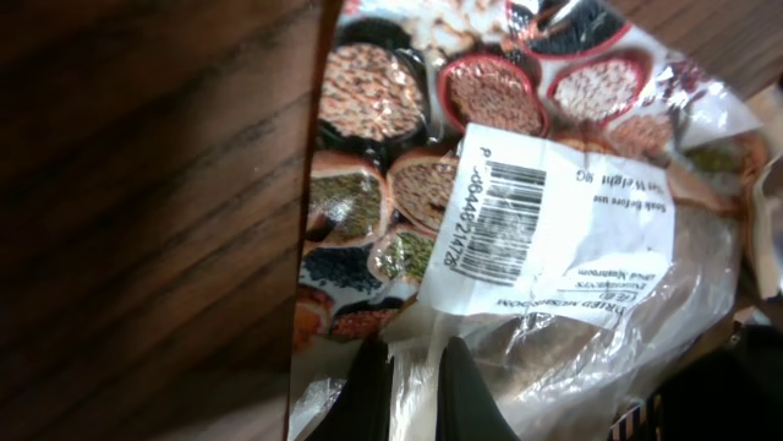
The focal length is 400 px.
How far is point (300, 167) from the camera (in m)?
0.063
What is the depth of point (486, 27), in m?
0.071
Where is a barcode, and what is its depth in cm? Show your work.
Location: (493, 259)
Edge pixels: (487, 280), (519, 167)
Size in the image = √((519 − 487)² + (280 − 167)²) = 117 px
Actual size ≈ 2.6 cm
Distance = focal length × actual size ÷ size in the image = 400 × 2.6 ÷ 117 = 8.9 cm
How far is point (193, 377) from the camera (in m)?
0.069
